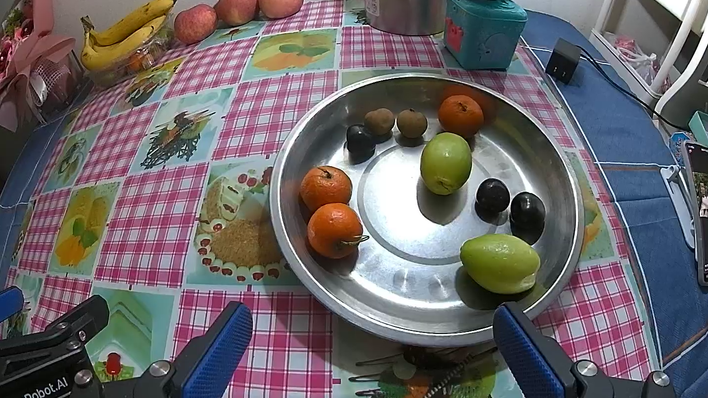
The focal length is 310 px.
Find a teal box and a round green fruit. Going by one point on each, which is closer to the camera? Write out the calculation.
Teal box: at (480, 29), depth: about 26.3 cm
Round green fruit: at (447, 155), depth: about 20.8 cm
Depths: 20.8 < 26.3
Closer: round green fruit
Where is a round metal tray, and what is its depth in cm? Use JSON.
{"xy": [406, 287], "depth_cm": 20.1}
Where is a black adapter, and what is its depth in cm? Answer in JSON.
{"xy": [566, 56], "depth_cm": 28.5}
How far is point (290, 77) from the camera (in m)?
0.315
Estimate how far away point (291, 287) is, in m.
0.203
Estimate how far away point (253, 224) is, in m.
0.227
